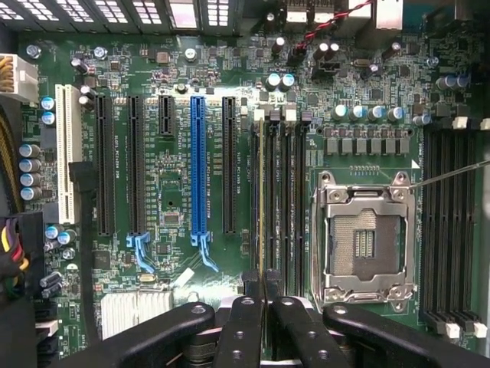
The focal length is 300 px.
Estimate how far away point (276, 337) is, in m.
0.102
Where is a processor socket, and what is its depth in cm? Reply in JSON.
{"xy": [363, 244], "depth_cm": 21.3}
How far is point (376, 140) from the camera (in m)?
0.206
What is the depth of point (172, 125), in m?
0.196
